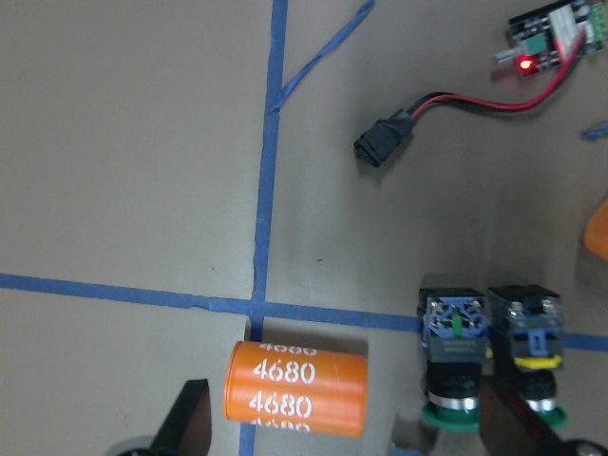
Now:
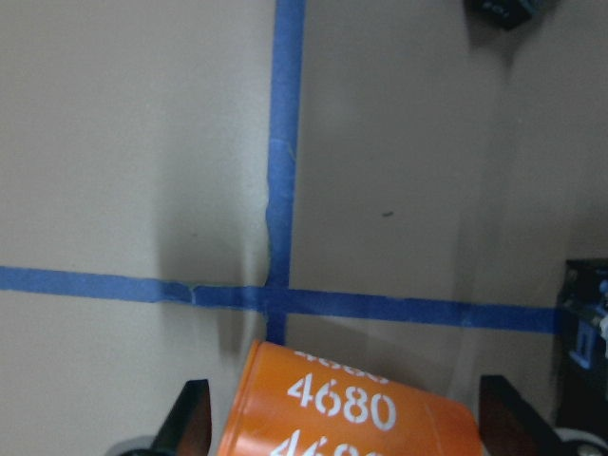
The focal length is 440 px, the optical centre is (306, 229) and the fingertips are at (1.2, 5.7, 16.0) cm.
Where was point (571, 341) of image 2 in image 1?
[421, 334]
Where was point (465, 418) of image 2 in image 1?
[358, 366]
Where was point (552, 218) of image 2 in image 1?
[409, 265]
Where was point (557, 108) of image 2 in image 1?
[404, 205]
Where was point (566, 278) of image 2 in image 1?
[419, 299]
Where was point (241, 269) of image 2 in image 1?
[238, 289]
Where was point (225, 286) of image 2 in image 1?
[229, 299]
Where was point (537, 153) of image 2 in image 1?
[397, 228]
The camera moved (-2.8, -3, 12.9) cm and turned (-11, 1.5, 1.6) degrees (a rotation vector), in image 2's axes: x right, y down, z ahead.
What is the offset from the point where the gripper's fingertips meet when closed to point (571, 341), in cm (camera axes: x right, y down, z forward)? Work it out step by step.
In image 1: (421, 334)
Lens distortion: small
Corrected for the turn = (421, 334) rotated by (11, -1.5, -1.6) degrees = (408, 244)
Disparity in x = 408 - 571 = -163 px
Pixels from centre = 408 - 306 = 102 px
Depth = (focal length * move right - pixels from centre * move ahead) / disparity = (440 * (-2.8) - 102 * 12.9) / (-163) = (-1232 - 1315.8) / (-163) = -2547.8 / (-163) = 15.6 cm
Right of the camera = (x - centre x) * depth / focal length = (571 - 306) * 15.6 / 440 = 9.4 cm
Down from the camera = (y - centre y) * depth / focal length = (341 - 229) * 15.6 / 440 = 4.0 cm
Offset = (right, down, depth) - fingertips = (9.4, 4.0, 15.6) - (1.2, 5.7, 16.0) = (8.2, -1.7, -0.4) cm
Between the fingers? no
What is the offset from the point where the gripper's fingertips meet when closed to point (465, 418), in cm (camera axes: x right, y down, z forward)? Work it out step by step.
In image 1: (358, 366)
Lens distortion: small
Corrected for the turn = (358, 366) rotated by (11, -1.5, -1.6) degrees = (347, 276)
Disparity in y = 276 - 418 = -142 px
Pixels from centre = 276 - 229 = 47 px
Depth = (focal length * move down - pixels from centre * move ahead) / disparity = (440 * (-3) - 47 * 12.9) / (-142) = (-1320 - 606.3) / (-142) = -1926.3 / (-142) = 13.6 cm
Right of the camera = (x - centre x) * depth / focal length = (465 - 306) * 13.6 / 440 = 4.9 cm
Down from the camera = (y - centre y) * depth / focal length = (418 - 229) * 13.6 / 440 = 5.8 cm
Offset = (right, down, depth) - fingertips = (4.9, 5.8, 13.6) - (1.2, 5.7, 16.0) = (3.7, 0.1, -2.4) cm
Between the fingers? maybe
